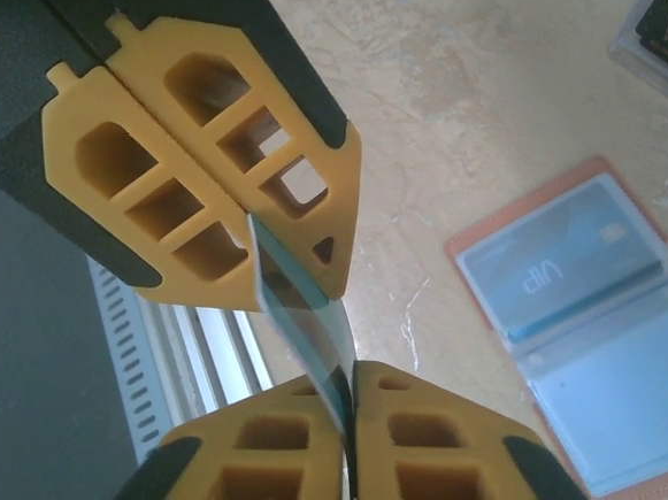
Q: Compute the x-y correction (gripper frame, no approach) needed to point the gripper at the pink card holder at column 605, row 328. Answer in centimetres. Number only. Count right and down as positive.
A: [+13.0, +8.1]
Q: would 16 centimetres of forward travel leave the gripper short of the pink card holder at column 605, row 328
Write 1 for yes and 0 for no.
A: 0
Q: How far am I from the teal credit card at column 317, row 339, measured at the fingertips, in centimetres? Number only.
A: 2.8
